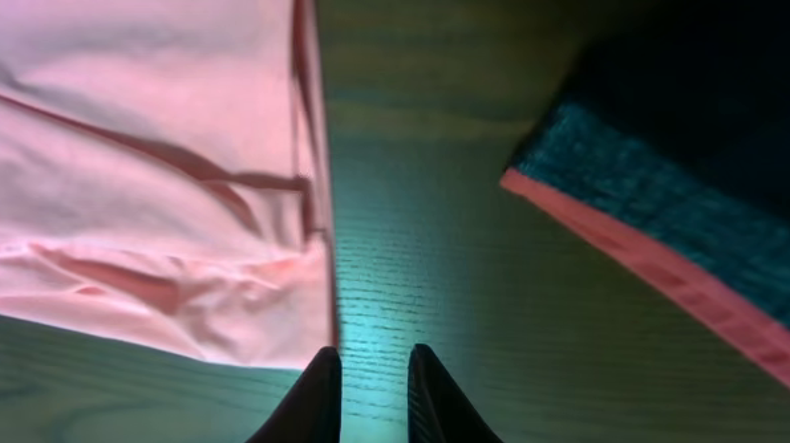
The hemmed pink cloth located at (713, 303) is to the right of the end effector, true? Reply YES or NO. YES.
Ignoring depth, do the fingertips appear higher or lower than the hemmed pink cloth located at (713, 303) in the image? Lower.
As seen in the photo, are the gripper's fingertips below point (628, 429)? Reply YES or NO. NO.
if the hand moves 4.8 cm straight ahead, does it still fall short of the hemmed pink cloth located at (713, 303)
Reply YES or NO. YES.
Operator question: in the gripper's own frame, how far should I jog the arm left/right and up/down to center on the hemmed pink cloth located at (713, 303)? Right 16.1 cm; down 4.9 cm.
